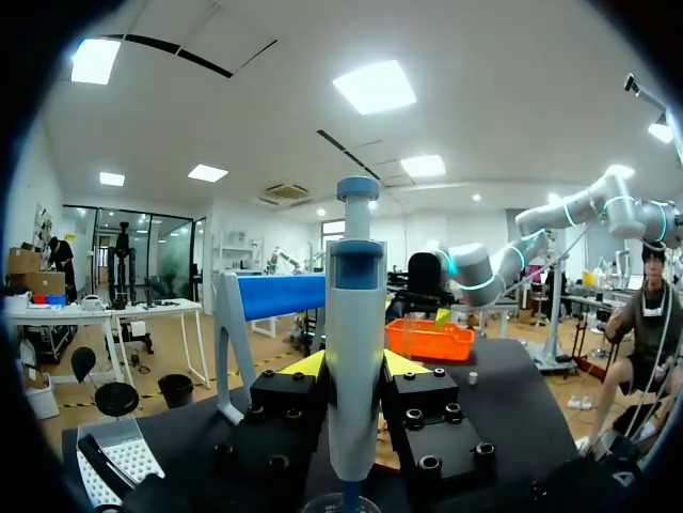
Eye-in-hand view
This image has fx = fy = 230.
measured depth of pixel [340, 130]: 90.7 inches
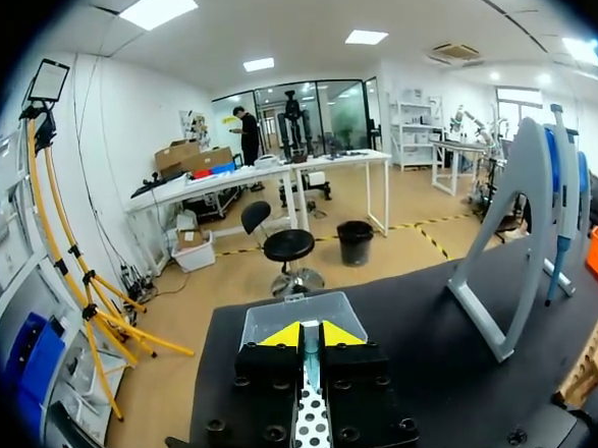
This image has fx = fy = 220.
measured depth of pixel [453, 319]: 8.9 inches
